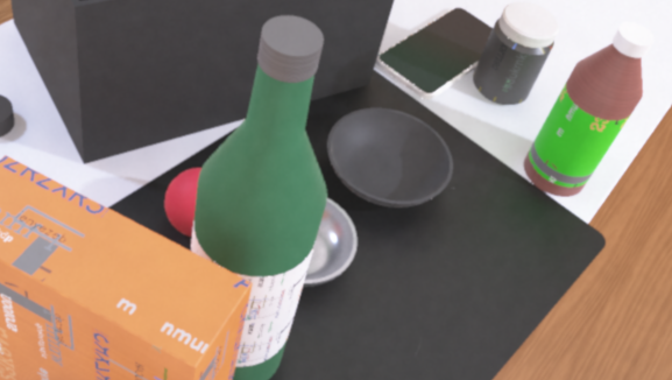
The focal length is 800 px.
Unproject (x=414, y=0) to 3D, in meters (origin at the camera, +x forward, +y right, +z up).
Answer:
(0.940, 0.092, 0.222)

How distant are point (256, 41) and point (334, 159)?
0.413 feet

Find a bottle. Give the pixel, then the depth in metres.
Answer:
(589, 113), 0.698 metres

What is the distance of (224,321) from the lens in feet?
1.298

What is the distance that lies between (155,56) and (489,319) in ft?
1.138

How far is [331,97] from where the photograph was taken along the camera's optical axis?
805mm

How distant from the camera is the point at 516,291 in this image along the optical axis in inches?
27.29

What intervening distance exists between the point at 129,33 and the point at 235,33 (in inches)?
3.78

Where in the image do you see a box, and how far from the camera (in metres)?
[87, 310], 0.387 metres

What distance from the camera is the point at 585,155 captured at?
0.733 meters

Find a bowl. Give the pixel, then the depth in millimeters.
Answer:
(389, 157), 761 millimeters

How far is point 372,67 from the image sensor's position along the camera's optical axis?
80.9 centimetres

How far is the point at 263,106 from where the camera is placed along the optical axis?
40.3 centimetres

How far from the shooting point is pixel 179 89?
684 millimetres

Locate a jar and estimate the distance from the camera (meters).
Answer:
(515, 53), 0.791 meters

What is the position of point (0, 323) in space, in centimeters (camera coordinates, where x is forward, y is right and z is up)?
(44.5, -18.6, -7.4)

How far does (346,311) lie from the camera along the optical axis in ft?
2.124
